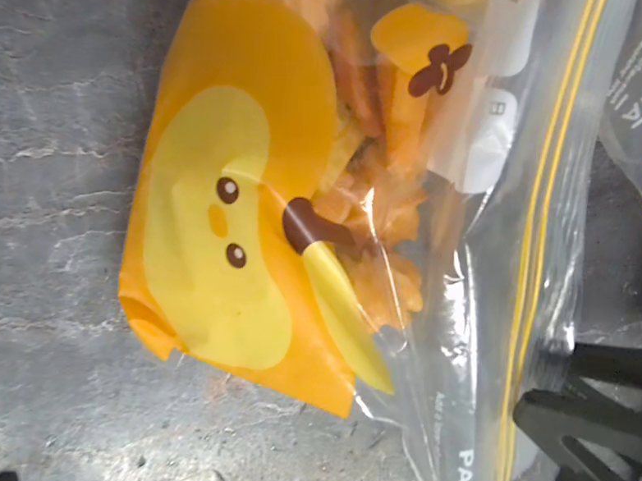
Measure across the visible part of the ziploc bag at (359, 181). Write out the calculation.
True size ≈ 14.2 cm
Edge pixels: (148, 135), (581, 231)
Apparent size = √((581 − 148)² + (231 − 135)²) = 444 px
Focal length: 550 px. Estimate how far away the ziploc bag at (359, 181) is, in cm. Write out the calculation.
Distance = focal length × true size ÷ apparent size = 550 × 14.2 ÷ 444 = 17.6 cm
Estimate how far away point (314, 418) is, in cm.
23.2
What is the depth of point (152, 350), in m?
0.193
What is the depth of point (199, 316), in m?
0.174
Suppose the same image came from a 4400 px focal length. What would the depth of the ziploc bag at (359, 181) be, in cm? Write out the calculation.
Distance = focal length × true size ÷ apparent size = 4400 × 14.2 ÷ 444 = 140.7 cm
